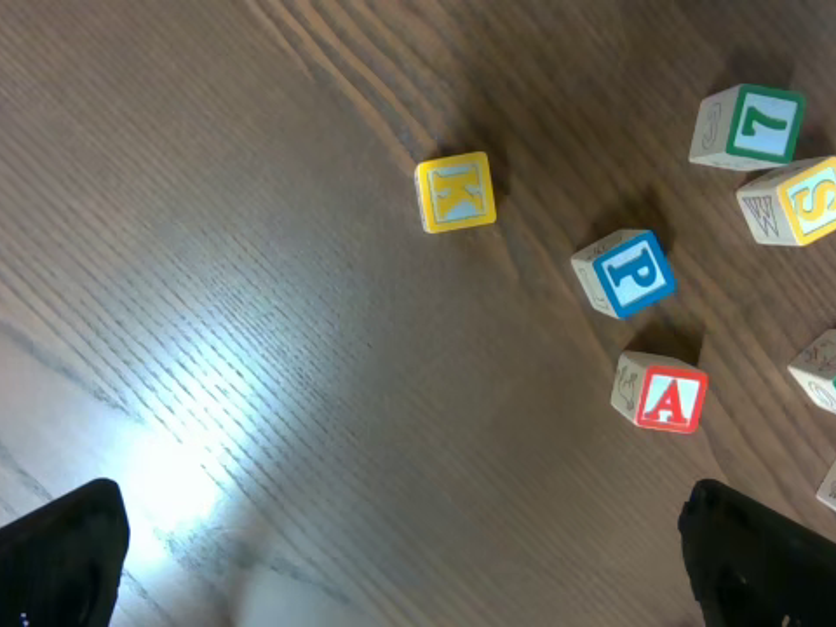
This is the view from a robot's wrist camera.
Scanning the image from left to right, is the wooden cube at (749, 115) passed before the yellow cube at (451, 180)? no
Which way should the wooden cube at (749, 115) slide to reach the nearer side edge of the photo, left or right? right
